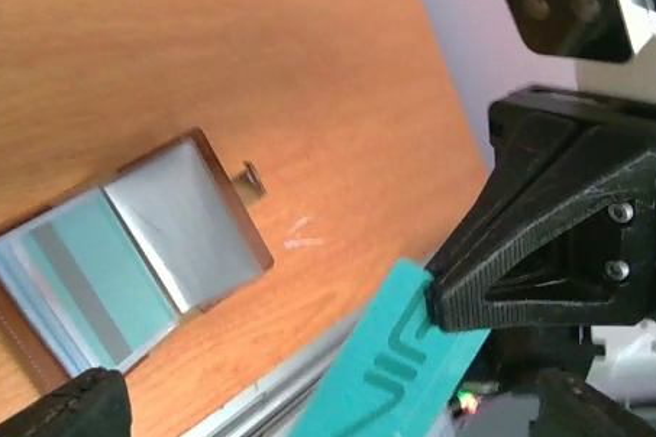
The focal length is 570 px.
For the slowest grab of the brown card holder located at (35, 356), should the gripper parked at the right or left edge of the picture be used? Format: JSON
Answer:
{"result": "right"}
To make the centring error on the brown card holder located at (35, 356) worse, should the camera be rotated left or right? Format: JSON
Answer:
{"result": "right"}
